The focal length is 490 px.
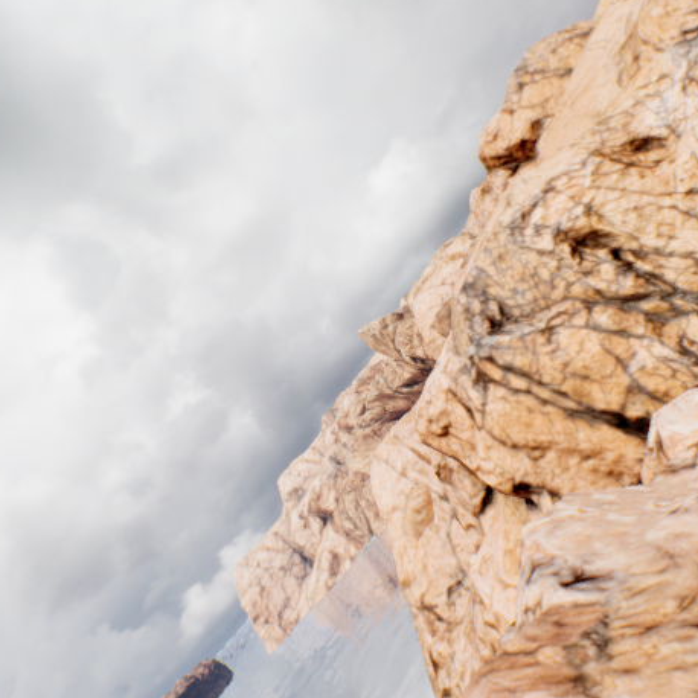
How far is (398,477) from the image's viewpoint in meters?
57.3

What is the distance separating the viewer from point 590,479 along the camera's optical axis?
2857cm

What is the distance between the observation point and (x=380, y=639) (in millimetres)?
80780

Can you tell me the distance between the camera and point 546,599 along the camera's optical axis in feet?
44.2

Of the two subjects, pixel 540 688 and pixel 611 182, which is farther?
pixel 611 182

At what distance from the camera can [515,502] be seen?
116 feet

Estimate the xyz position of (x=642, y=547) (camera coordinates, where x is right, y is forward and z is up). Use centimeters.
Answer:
(710, 1323, -477)

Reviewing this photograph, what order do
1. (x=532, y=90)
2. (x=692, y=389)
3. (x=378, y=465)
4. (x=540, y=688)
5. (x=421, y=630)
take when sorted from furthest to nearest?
(x=378, y=465) → (x=421, y=630) → (x=532, y=90) → (x=692, y=389) → (x=540, y=688)

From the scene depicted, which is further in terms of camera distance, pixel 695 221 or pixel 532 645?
pixel 695 221

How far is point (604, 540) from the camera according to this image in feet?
47.2

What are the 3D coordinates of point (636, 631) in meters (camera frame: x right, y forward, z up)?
(5.52, 10.64, -5.41)

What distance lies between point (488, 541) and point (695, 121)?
27884 millimetres

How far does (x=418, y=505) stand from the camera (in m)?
54.0

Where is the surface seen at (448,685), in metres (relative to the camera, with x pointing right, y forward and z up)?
(8.71, 47.76, -29.86)

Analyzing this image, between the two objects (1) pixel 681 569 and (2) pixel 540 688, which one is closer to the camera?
(2) pixel 540 688

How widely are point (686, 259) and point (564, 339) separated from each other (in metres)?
6.32

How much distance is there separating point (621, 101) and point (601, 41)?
7.91 m

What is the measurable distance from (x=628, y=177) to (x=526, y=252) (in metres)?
5.98

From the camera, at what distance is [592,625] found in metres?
11.4

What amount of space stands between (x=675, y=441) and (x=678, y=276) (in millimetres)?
10259

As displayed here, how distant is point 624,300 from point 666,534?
14715mm

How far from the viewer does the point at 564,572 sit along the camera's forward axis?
45.9ft

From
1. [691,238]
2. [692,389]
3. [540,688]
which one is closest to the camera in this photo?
[540,688]
